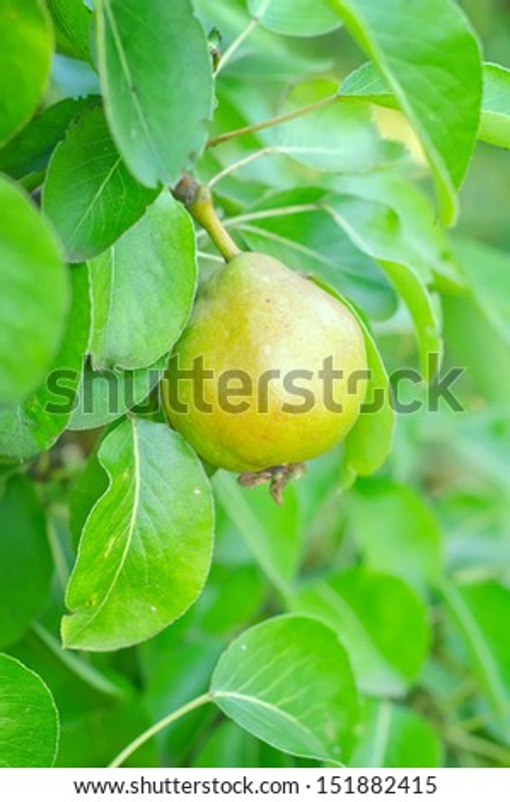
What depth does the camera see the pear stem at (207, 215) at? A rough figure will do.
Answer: About 52 centimetres.
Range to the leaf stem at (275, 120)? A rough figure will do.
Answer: It's roughly 52 centimetres from the lens.
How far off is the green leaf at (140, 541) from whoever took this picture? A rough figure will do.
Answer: Roughly 49 centimetres.
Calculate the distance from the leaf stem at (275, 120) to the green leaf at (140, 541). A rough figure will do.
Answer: Around 13 centimetres, point to point.
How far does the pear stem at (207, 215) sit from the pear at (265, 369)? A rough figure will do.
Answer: The distance is about 6 centimetres.
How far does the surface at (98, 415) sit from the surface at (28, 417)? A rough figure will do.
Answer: Close to 2 centimetres.
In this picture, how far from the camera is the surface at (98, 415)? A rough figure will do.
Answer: 50 centimetres or so.
